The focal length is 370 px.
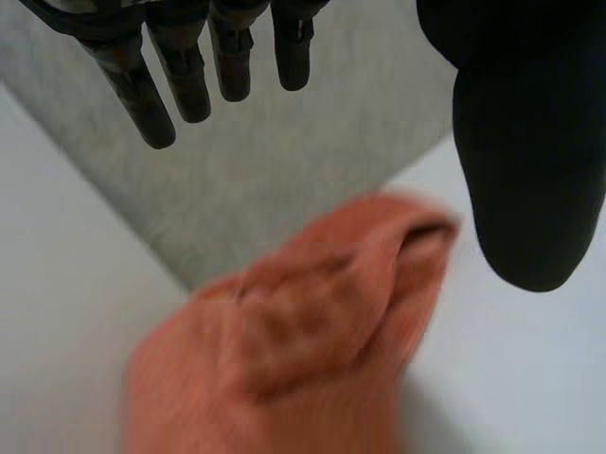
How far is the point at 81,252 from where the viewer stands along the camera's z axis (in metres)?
0.375

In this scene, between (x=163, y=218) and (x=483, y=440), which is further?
(x=163, y=218)

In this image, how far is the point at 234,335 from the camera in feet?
0.854

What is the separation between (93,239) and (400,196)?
12.99 inches

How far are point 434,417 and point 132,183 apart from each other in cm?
45.9

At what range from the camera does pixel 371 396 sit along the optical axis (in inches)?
7.93

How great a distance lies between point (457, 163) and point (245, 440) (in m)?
0.401

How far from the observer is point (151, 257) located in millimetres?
511

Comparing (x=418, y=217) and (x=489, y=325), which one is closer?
(x=489, y=325)

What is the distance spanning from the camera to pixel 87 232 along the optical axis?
1.333 feet

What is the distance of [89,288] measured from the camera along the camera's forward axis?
349 mm

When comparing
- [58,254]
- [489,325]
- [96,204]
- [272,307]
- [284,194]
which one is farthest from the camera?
[284,194]

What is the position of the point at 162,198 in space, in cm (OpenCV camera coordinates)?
(-19.5, -4.4, 51.2)

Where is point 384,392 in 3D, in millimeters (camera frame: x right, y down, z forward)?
(45, 90, 206)

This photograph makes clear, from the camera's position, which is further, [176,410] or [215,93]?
[215,93]

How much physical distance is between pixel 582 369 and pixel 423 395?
78mm

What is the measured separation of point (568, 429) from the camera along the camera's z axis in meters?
0.155

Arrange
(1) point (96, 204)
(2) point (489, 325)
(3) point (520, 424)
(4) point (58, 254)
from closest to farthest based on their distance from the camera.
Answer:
(3) point (520, 424) < (2) point (489, 325) < (4) point (58, 254) < (1) point (96, 204)

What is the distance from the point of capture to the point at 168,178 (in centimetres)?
50.8

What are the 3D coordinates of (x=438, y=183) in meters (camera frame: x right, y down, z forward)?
(0.163, -0.056, 0.447)

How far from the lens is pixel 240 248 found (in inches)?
21.58

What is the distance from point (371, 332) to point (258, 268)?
113mm

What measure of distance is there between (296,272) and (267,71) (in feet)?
1.095
